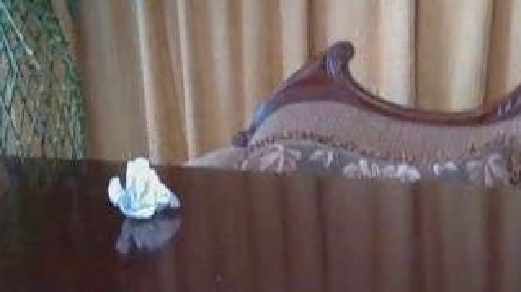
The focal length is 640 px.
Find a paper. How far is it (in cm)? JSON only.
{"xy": [142, 194], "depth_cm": 47.6}
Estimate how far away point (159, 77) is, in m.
2.527
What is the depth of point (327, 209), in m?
0.469
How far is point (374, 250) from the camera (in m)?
0.391
